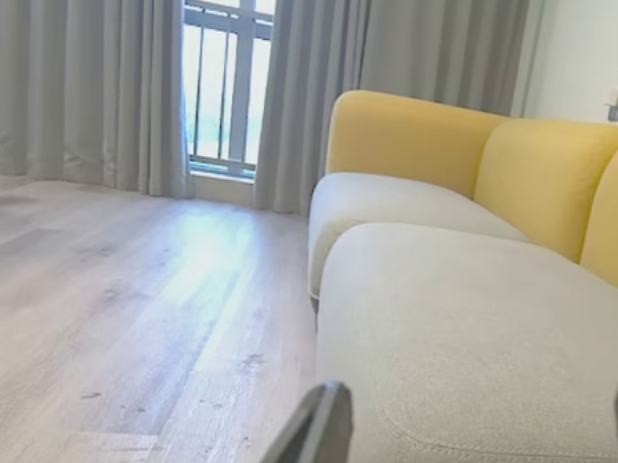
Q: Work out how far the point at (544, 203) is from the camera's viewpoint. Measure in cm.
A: Approximately 184.5 centimeters.
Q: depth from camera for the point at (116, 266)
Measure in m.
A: About 2.263 meters.
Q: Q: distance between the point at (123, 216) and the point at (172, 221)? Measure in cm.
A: Best guess: 18.4 centimeters.
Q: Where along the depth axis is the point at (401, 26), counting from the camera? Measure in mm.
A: 3560 millimeters from the camera.
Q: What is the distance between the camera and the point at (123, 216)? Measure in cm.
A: I'd say 306.4 centimeters.
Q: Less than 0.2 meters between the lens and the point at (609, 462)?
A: no
